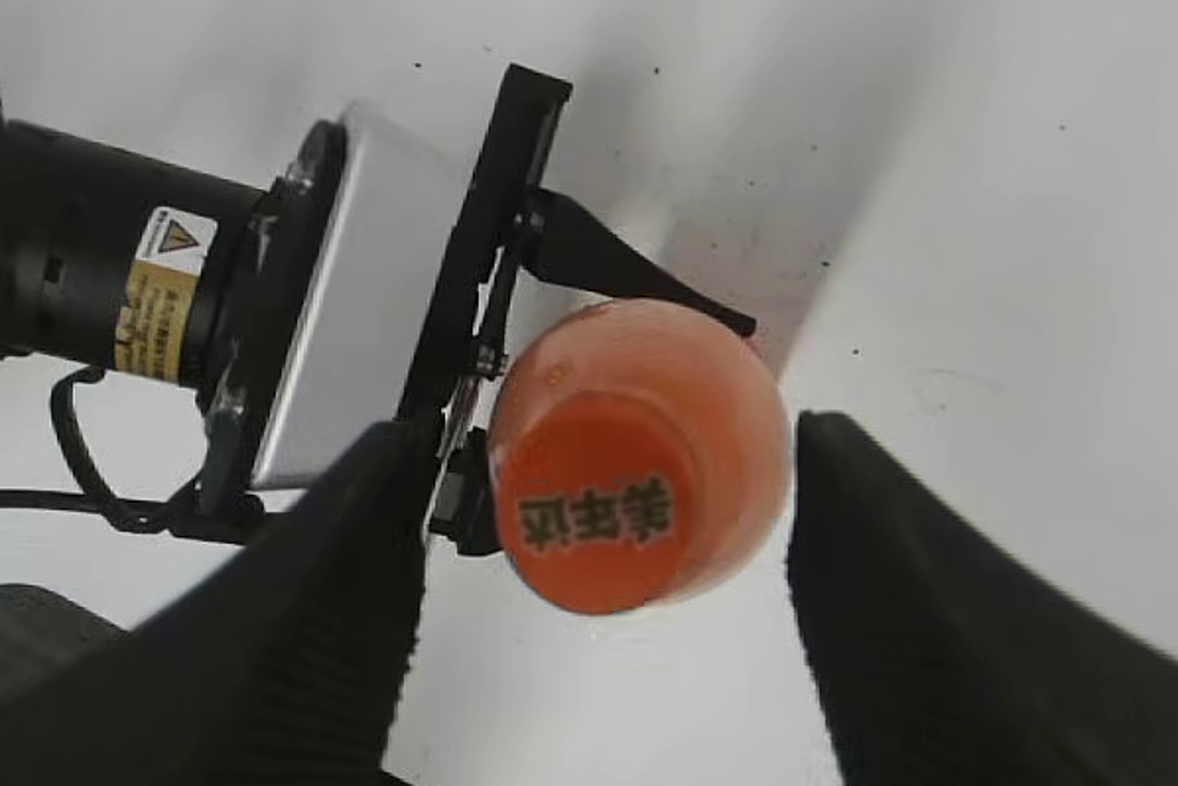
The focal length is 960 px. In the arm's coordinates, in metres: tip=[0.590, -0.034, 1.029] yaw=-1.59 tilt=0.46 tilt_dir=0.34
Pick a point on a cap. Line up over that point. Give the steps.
Cap: at (593, 523)
Going straight down, the gripper lands at: (618, 478)
Error right in the image ≈ -0.004 m
Error up in the image ≈ -0.006 m
Image right, in the arm's axes = (cos(yaw), sin(yaw)) = (cos(-1.59), sin(-1.59)) = (-0.019, -1.000)
Image up, in the arm's axes = (-sin(yaw), cos(yaw)) = (1.000, -0.019)
Move = error right × image right + error up × image up = -0.004 × (-0.019, -1.000) + (-0.006) × (1.000, -0.019) = (-0.006, 0.004) m
New position = tip + move = (0.590, -0.034) + (-0.006, 0.004) = (0.584, -0.030) m
Length of the move = √((-0.006)² + 0.004²) = 0.007 m
Lined up to begin with (within 0.02 m)? 0.007 < 0.02, so yes
